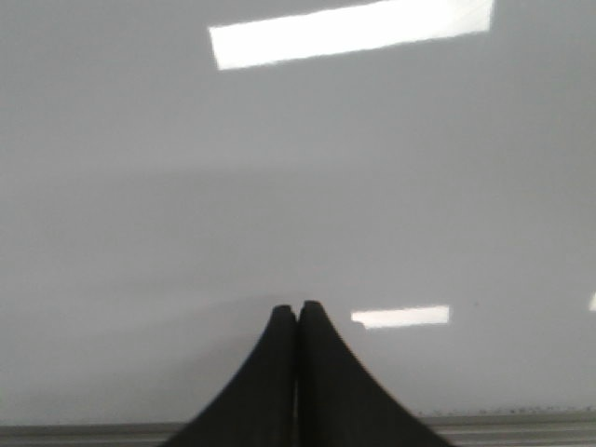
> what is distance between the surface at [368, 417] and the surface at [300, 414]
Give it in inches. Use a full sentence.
A string stretched from the surface at [368, 417] to the surface at [300, 414] would measure 1.5 inches.
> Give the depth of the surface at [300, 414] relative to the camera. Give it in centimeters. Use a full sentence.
The camera sees the surface at [300, 414] at a depth of 10.1 centimeters.
